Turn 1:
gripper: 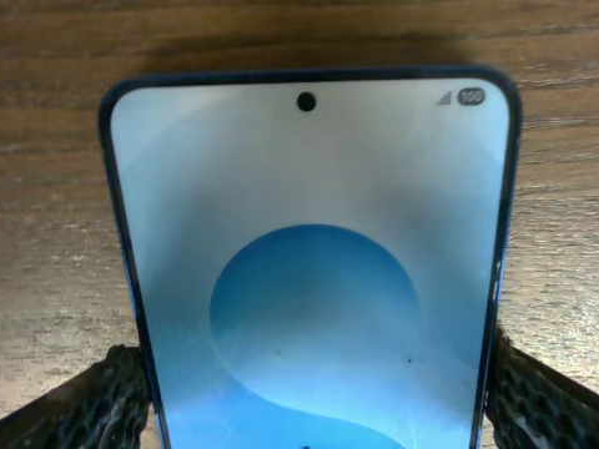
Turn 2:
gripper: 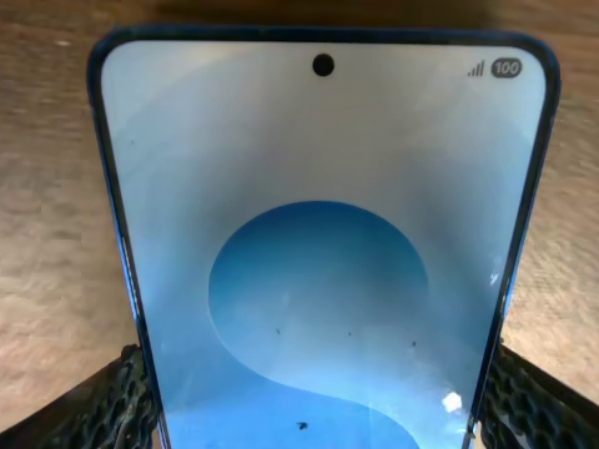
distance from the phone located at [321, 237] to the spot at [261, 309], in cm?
Approximately 1.9 centimetres

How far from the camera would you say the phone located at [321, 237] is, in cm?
Approximately 7.1 centimetres

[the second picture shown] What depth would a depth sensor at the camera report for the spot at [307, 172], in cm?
Approximately 6.7 centimetres

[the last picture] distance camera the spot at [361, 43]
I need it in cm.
Approximately 5.9 centimetres

